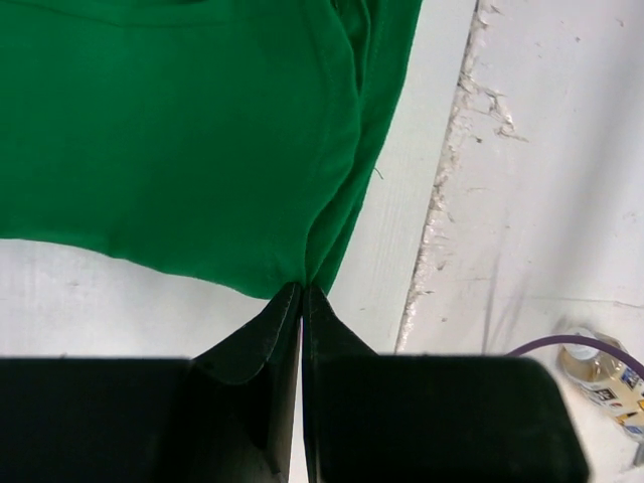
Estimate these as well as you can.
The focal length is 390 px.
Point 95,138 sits 208mm from the camera.
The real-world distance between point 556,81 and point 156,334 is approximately 383mm.
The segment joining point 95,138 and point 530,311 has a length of 414mm.
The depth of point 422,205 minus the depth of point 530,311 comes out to -92mm.
